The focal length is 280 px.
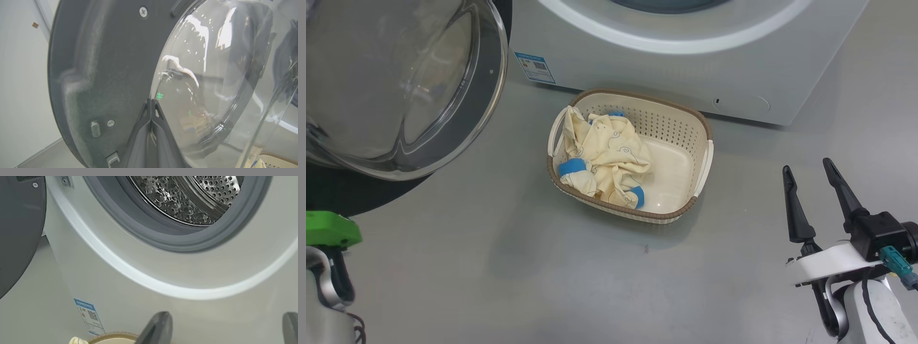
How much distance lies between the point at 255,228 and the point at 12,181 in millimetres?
360

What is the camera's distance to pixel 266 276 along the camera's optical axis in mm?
356

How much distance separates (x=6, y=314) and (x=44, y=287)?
0.166 m

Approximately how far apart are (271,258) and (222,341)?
17.2cm

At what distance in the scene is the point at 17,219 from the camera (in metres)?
0.502

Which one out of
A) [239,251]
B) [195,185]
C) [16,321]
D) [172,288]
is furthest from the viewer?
[16,321]

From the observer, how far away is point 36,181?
514mm

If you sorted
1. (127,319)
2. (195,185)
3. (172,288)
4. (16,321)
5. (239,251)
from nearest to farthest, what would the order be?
1. (239,251)
2. (172,288)
3. (127,319)
4. (195,185)
5. (16,321)

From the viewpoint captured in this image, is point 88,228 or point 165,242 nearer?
point 165,242

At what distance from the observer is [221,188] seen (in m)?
0.739

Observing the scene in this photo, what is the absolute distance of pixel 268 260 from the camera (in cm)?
36.2

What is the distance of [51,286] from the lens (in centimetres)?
109.6

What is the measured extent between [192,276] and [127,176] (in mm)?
228

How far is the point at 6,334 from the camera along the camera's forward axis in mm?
872

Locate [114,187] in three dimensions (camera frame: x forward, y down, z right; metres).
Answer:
(0.527, -0.117, -0.053)

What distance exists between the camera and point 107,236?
21.35 inches

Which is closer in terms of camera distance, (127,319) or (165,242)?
(165,242)

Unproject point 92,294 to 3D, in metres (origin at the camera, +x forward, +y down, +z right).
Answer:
(0.614, 0.072, -0.113)

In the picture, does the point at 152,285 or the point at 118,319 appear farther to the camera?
the point at 118,319

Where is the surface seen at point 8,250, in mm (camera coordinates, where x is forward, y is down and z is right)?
(503, -10, -212)

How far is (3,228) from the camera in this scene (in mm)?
492

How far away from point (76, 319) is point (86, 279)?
12.18 inches

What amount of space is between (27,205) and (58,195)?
0.067 meters
